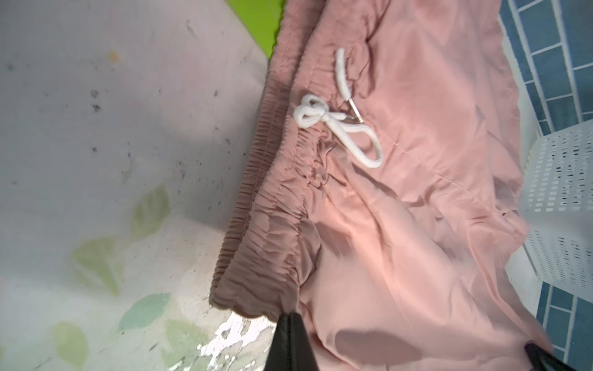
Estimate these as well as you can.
[INFO] distance to the spot at <527, 270> minus distance to the spot at <230, 44>: 35 cm
[INFO] the spot at <496, 312> ↔ the spot at <334, 39> distance: 37 cm
[INFO] the spot at <510, 38> distance from lens: 38 cm
[INFO] greater camera distance (the spot at <496, 312>, the spot at <353, 285>): The spot at <496, 312>
[INFO] the spot at <334, 39> depth (from camera): 15 cm
